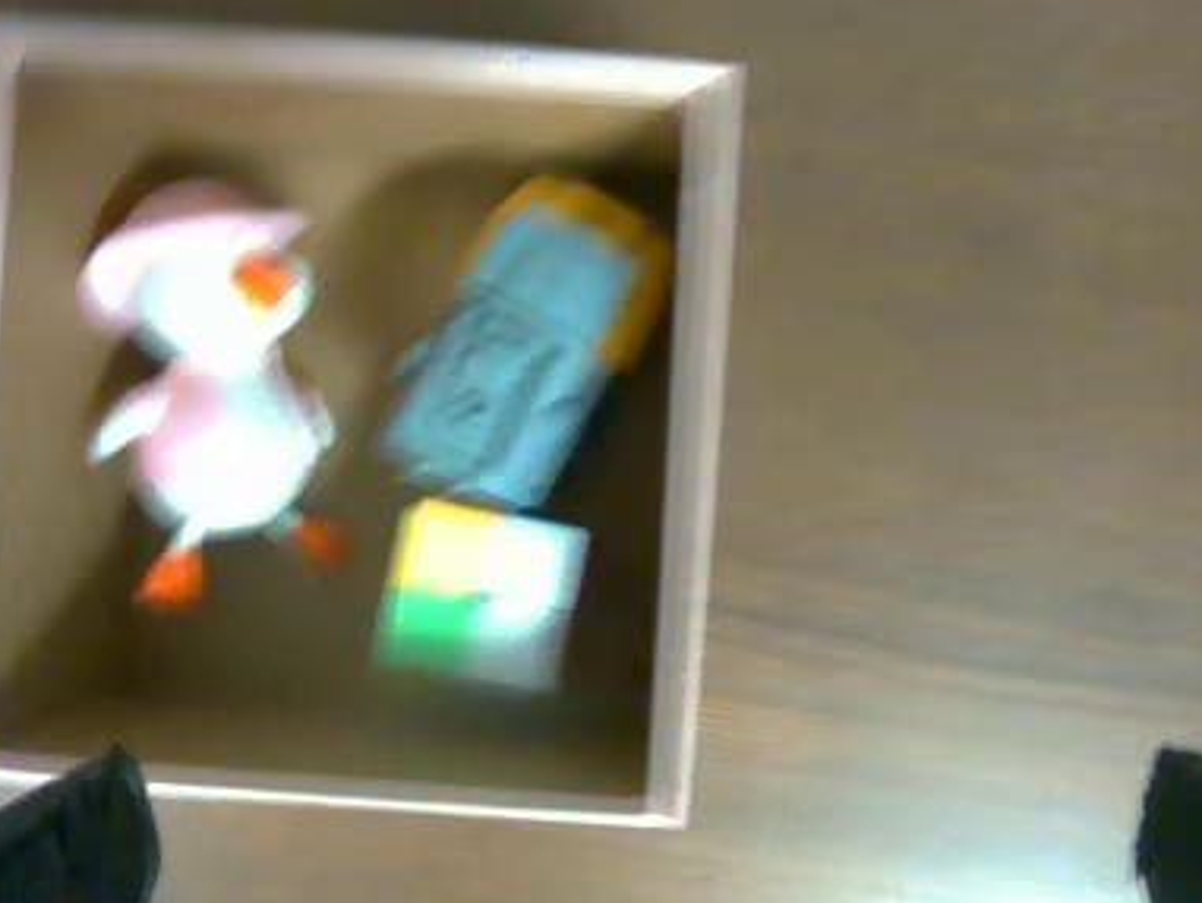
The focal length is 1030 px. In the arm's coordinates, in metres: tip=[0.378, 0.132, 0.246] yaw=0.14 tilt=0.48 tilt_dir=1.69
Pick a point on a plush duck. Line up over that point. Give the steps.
Plush duck: pixel (194, 282)
Spot straight below the gripper: (618, 574)
Error right in the image ~ -0.129 m
Error up in the image ~ 0.091 m
Image right, in the arm's axes = (cos(yaw), sin(yaw)) = (cos(0.14), sin(0.14)) = (0.990, 0.140)
Image up, in the arm's axes = (-sin(yaw), cos(yaw)) = (-0.140, 0.990)
Move = error right * image right + error up * image up = -0.129 * (0.990, 0.140) + 0.091 * (-0.140, 0.990) = (-0.140, 0.072) m
New position = tip + move = (0.378, 0.132) + (-0.140, 0.072) = (0.238, 0.204) m
Distance to move = sqrt((-0.140)**2 + 0.072**2) = 0.157 m
Lined up to begin with (within 0.02 m)? 0.157 >= 0.02, so no
